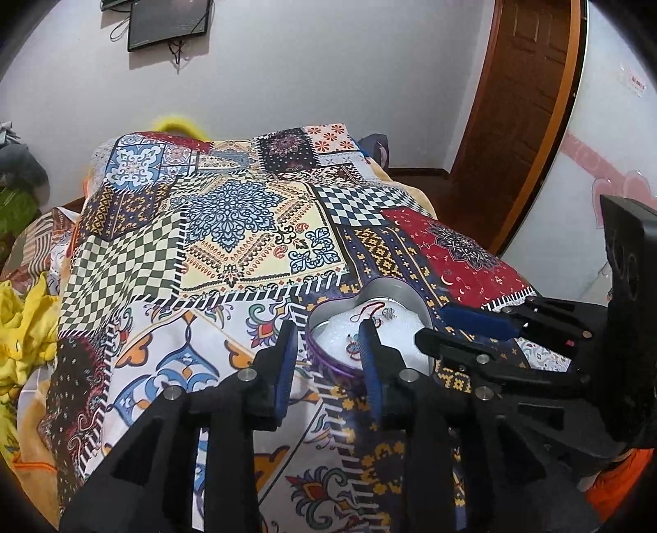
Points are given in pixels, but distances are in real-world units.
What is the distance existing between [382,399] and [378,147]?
146.6 cm

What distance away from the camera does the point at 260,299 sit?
0.226 m

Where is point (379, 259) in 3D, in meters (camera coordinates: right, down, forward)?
(0.053, -0.005, 0.266)

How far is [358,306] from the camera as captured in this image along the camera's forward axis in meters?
0.205

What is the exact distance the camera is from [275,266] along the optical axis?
25.1 cm

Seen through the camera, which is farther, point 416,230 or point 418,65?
point 418,65

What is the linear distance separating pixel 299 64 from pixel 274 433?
146.1 cm

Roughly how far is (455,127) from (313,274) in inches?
84.83

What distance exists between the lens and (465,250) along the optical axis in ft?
0.983

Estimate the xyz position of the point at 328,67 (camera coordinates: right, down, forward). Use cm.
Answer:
(-0.7, -108.3, 107.6)

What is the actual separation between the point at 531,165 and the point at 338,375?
1.840m

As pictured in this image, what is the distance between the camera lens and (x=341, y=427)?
15.1 cm

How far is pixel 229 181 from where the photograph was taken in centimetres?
32.9

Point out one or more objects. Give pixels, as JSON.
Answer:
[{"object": "wall screen", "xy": [168, 20]}, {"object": "wooden door", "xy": [522, 110]}]

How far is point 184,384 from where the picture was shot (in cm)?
14.1

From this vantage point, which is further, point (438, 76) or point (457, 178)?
point (457, 178)

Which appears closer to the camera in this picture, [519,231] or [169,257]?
[169,257]

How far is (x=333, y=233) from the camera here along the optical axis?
281mm
